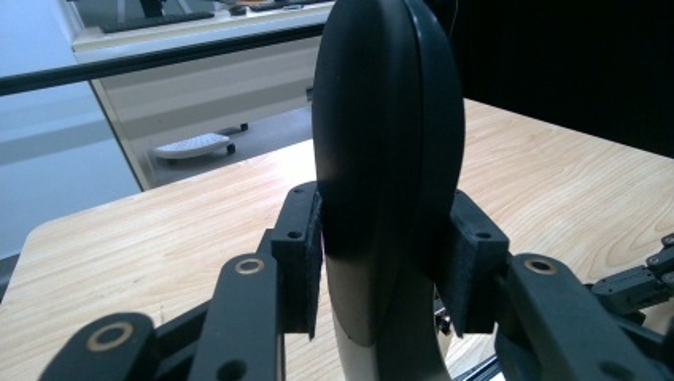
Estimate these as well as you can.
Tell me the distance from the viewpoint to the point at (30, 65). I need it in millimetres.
about 1071 mm
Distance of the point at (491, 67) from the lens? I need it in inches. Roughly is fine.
about 59 in
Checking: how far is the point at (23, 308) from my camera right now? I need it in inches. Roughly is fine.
about 14 in
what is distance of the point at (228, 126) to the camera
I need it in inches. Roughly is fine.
about 61 in
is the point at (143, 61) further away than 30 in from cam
yes
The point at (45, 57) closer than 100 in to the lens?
yes
